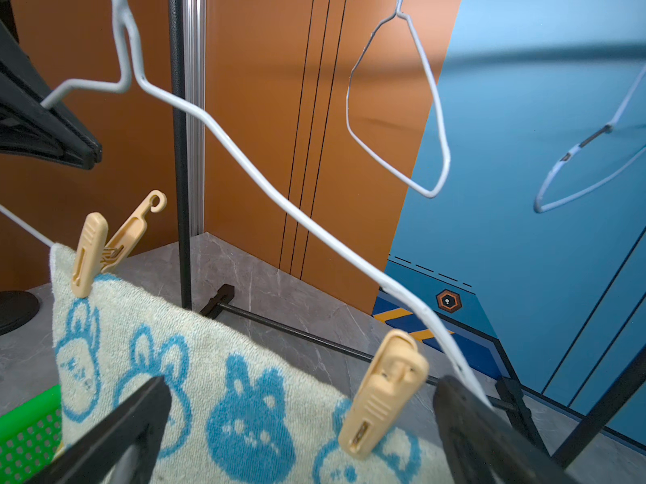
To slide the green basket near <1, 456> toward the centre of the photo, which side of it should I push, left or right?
left

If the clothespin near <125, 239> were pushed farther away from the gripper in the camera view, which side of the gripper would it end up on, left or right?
left

